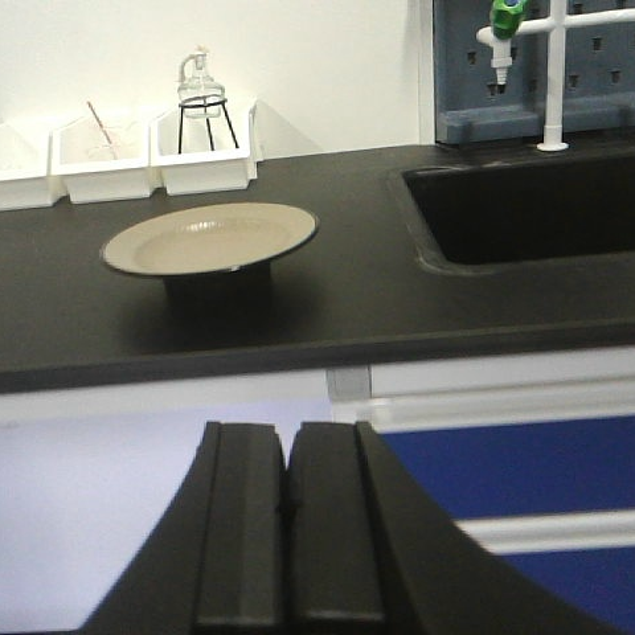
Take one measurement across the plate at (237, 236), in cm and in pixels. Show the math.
Physical size ≈ 21.8 cm
Opposite edges: (103, 248), (315, 230)
Size in pixels = √((315 - 103)² + (248 - 230)²) = 213 px
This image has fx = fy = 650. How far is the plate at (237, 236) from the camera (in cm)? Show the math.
Depth = focal length × physical size / size in pixels = 650 × 21.8 / 213 = 66.5 cm
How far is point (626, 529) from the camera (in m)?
0.633
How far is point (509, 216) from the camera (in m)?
1.041
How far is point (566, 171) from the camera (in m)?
1.012
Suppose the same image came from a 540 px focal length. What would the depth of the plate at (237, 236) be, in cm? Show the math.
Depth = focal length × physical size / size in pixels = 540 × 21.8 / 213 = 55.3 cm
